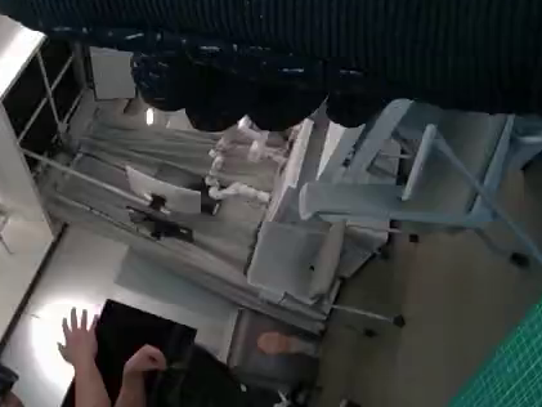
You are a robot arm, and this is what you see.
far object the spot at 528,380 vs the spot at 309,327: the spot at 309,327
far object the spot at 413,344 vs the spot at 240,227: the spot at 240,227
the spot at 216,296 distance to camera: 4.53 m
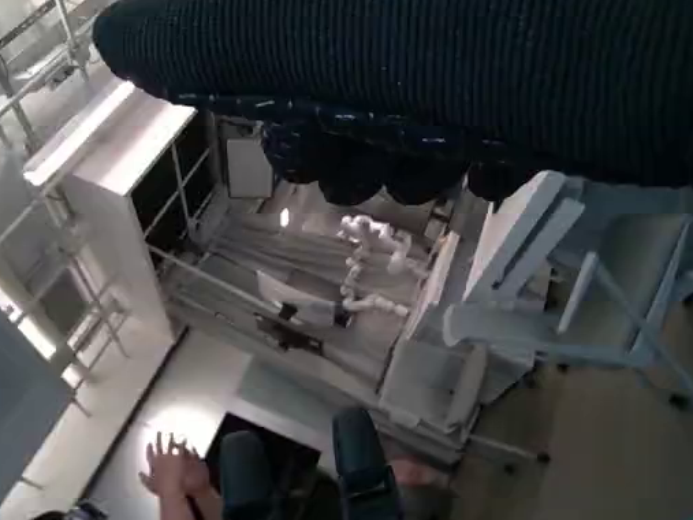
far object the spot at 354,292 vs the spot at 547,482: the spot at 354,292
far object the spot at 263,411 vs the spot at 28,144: the spot at 263,411
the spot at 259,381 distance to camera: 4.49 m
